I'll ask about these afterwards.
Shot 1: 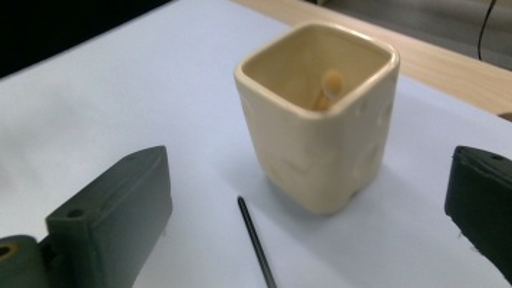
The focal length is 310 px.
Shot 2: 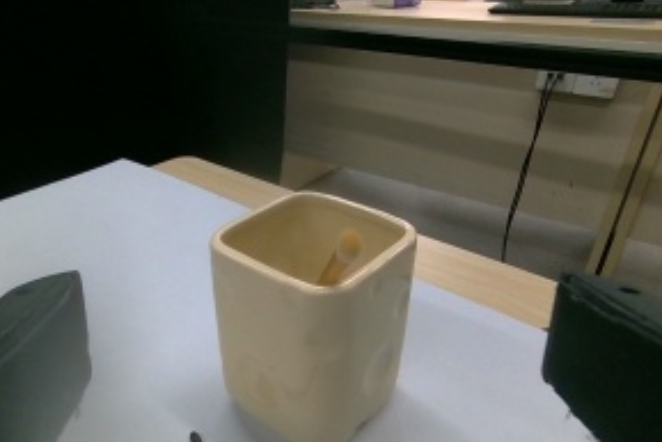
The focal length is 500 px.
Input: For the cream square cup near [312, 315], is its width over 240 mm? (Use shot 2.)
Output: no
